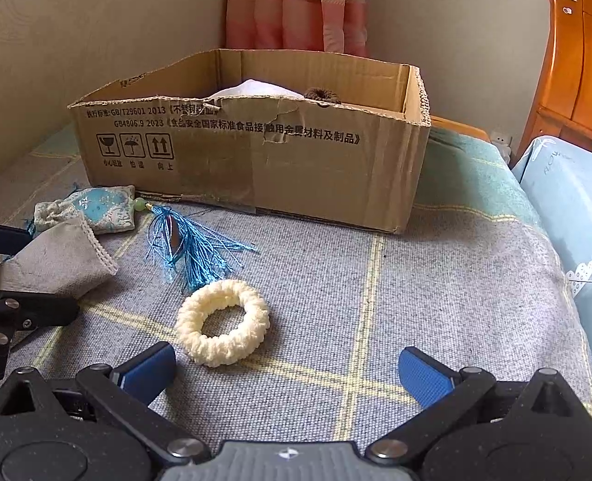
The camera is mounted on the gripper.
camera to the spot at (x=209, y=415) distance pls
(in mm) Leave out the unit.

124

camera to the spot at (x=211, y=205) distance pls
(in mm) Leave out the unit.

236

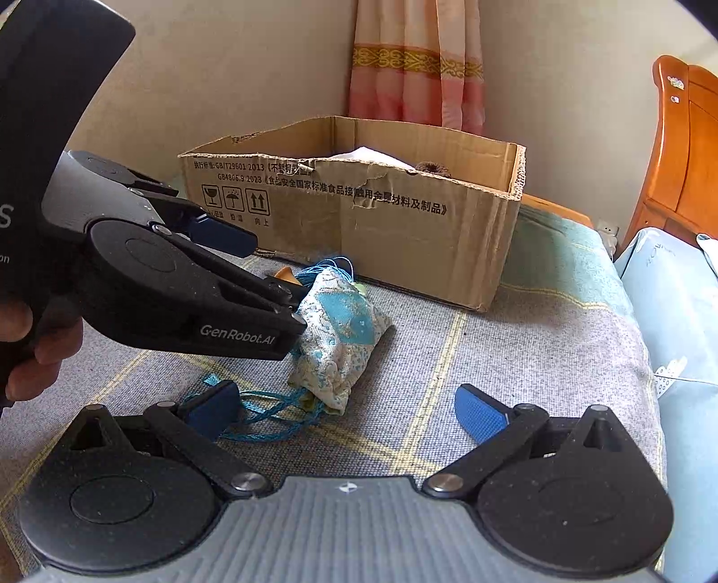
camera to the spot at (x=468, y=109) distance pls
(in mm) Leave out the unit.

742

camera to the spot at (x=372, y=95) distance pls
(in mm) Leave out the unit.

715

